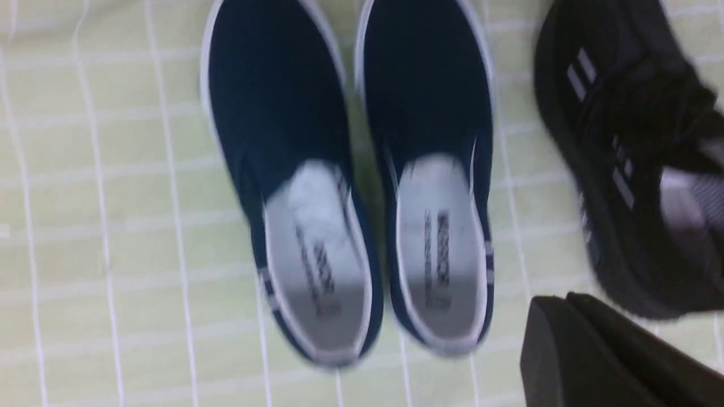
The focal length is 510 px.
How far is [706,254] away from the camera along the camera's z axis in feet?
0.983

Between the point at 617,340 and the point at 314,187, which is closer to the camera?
the point at 617,340

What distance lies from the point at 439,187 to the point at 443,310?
0.249ft

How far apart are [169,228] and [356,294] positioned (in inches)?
5.64

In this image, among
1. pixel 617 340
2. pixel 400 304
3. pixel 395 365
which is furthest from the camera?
pixel 395 365

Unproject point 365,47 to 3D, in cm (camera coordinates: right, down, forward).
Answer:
(0.0, -10.4, 32.8)

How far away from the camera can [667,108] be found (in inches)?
11.63

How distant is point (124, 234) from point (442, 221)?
21.7cm

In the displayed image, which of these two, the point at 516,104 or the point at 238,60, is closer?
the point at 238,60

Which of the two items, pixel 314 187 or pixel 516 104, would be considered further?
pixel 516 104

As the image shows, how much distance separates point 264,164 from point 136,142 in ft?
0.384

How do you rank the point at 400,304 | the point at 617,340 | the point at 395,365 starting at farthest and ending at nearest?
the point at 395,365
the point at 400,304
the point at 617,340

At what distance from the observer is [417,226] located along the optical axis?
32.7 centimetres

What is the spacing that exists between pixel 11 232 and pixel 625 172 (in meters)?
0.401

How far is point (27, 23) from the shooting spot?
0.359m

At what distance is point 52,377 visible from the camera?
1.115 feet

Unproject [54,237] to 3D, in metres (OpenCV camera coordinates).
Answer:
(-0.212, 0.019, 0.348)

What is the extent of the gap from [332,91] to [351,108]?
4.2cm

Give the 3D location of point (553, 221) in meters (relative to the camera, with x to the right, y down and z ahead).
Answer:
(0.140, 0.009, 0.383)

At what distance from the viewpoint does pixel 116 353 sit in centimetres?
34.6

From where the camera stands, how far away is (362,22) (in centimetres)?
33.9

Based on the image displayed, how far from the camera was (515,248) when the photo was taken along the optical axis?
1.240 feet

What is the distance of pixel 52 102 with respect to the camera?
0.355 m
